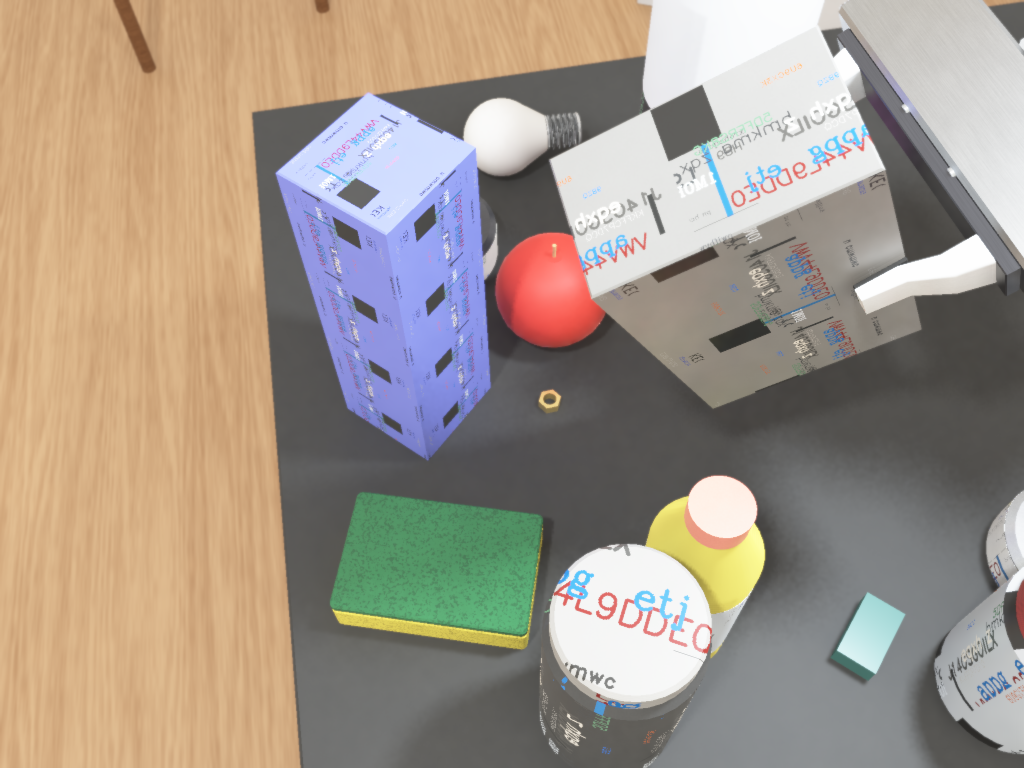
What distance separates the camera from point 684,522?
0.438 meters

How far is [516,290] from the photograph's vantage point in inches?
23.89

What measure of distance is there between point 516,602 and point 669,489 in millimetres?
129

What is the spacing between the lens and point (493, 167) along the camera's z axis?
28.00 inches

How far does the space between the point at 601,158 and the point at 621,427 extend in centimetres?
29.1

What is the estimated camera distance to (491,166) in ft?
2.332

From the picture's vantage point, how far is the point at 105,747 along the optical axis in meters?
1.234

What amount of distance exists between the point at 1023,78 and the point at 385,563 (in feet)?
1.264

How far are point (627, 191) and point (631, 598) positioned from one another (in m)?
0.168

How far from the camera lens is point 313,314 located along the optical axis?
0.671m

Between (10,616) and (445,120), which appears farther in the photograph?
(10,616)

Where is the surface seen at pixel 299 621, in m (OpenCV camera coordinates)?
(-0.123, 0.137, 0.553)

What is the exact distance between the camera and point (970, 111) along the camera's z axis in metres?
0.368

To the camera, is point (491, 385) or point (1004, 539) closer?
point (1004, 539)

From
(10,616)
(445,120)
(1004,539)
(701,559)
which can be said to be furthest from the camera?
(10,616)

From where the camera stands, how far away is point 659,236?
0.334 metres

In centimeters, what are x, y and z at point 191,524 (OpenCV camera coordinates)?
(-46.8, 20.5, 140.0)
